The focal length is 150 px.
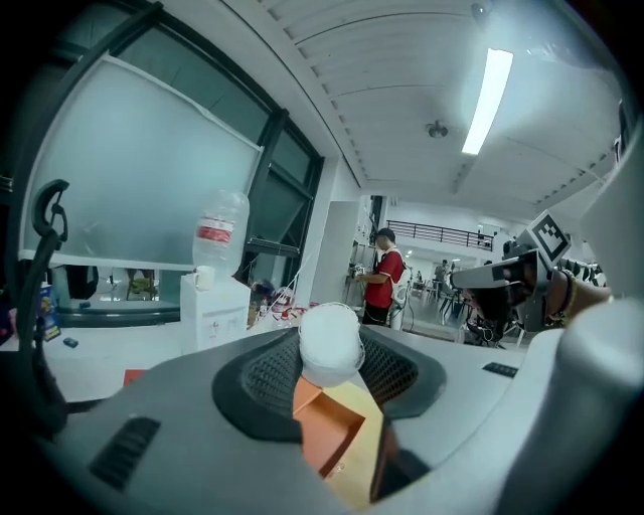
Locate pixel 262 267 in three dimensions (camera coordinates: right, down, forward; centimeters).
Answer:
(-86.8, 16.5, 203.6)

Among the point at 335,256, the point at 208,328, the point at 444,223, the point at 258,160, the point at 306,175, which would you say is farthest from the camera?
the point at 444,223

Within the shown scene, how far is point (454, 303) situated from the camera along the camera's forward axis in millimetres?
3020

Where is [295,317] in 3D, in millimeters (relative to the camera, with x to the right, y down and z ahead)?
(-271, 586, 1359)

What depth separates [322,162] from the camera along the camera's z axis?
2058mm

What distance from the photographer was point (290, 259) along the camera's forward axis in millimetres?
2064

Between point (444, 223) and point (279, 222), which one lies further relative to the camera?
point (444, 223)

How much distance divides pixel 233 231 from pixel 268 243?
0.853 m

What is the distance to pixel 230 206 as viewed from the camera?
2.093 ft

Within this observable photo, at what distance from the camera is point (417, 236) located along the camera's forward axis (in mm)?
6954

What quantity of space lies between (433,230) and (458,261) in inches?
79.47

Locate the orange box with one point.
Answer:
(325, 435)

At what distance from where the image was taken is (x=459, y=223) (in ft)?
19.835

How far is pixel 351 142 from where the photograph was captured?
6.449ft

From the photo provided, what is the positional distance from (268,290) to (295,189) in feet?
4.238

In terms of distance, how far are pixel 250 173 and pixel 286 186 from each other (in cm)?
49.2

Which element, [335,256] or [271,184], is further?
[335,256]

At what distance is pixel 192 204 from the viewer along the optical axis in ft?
2.849
